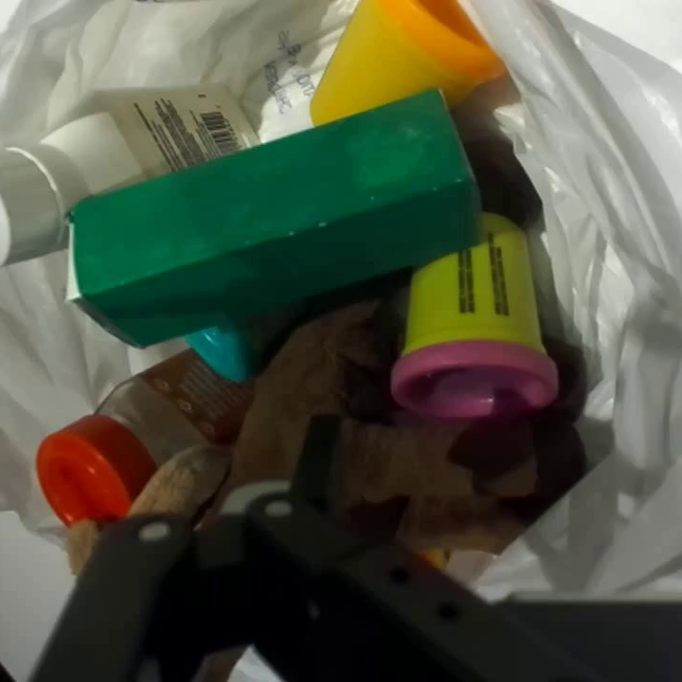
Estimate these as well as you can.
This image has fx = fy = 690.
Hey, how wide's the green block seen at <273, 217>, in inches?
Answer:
About 1.8in across.
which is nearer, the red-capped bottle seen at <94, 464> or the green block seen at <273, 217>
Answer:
The green block, by the look of it.
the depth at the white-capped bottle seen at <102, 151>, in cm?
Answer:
The camera is 21.1cm from the white-capped bottle seen at <102, 151>.
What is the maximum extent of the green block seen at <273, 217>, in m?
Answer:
Probably 0.113m.
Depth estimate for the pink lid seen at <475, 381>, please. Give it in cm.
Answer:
About 21.4cm from the camera.
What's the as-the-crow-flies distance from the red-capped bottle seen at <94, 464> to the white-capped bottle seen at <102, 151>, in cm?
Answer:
The distance is about 9.8cm.
